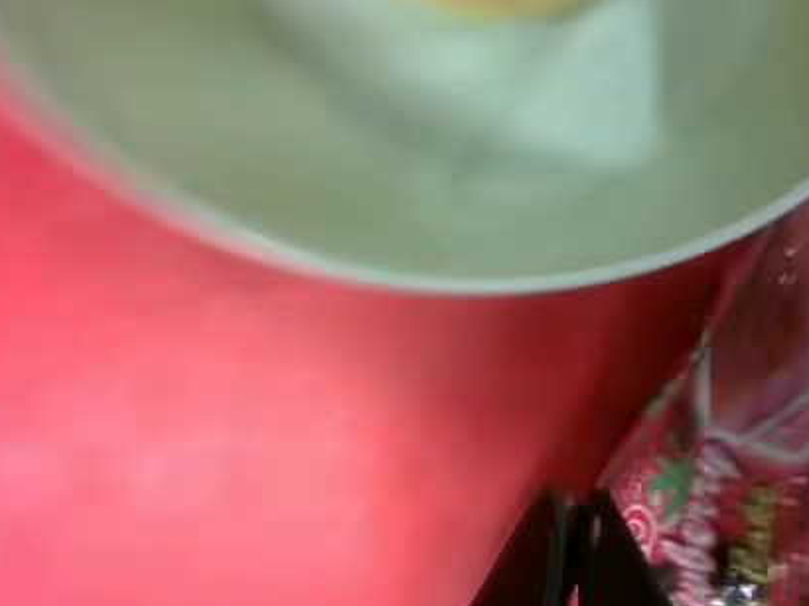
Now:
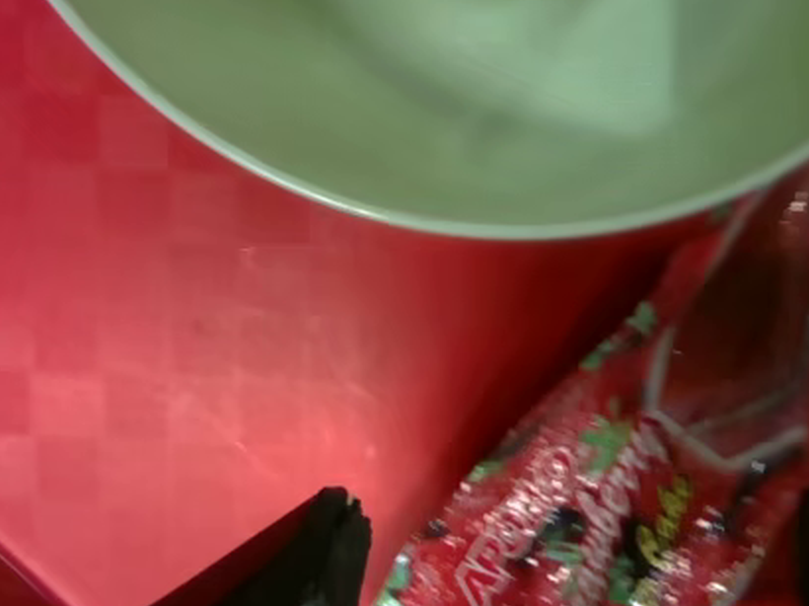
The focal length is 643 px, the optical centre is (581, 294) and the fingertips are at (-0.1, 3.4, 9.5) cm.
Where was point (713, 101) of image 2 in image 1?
[701, 125]
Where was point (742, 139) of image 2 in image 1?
[736, 164]
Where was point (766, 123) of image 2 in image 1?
[764, 152]
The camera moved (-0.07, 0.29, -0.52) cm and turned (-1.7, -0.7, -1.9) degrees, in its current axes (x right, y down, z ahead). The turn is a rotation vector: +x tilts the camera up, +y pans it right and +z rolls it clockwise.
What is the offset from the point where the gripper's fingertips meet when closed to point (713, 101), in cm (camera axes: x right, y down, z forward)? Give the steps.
Same point in image 1: (701, 125)
Lens distortion: small
With the camera's turn undone = (701, 125) rotated by (1.7, 0.7, 1.9) degrees = (716, 108)
Shift in y = 108 - 101 = 7 px, too small to triangulate
Depth ≈ 10.8 cm
Right of the camera = (x - centre x) · depth / focal length = (713 - 581) · 10.8 / 643 = 2.2 cm
Down from the camera = (y - centre y) · depth / focal length = (101 - 294) · 10.8 / 643 = -3.2 cm
From the fingertips = (right, down, depth) - fingertips = (2.2, -3.2, 10.8) - (-0.1, 3.4, 9.5) = (2.3, -6.6, 1.3) cm
Would closing now pinch that exact spot? no
